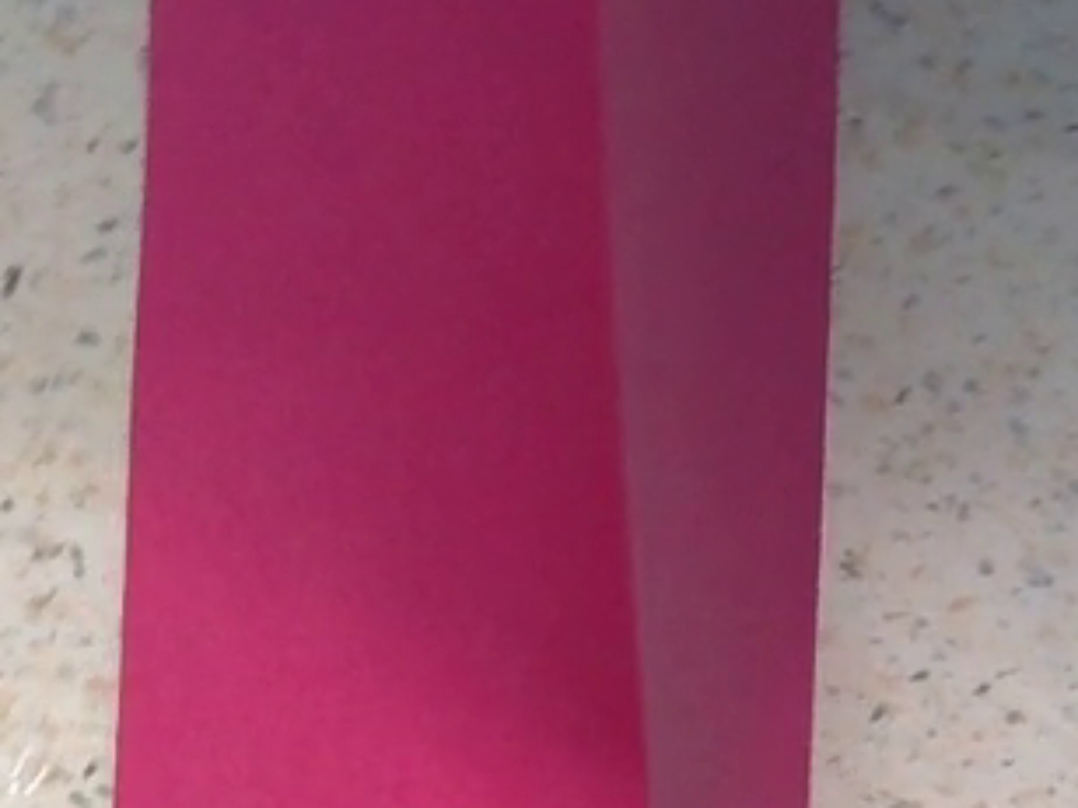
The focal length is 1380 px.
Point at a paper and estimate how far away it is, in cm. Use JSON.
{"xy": [484, 285], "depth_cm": 18.6}
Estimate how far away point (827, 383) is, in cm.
20.3
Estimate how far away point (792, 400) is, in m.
0.202
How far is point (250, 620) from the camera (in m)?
0.188
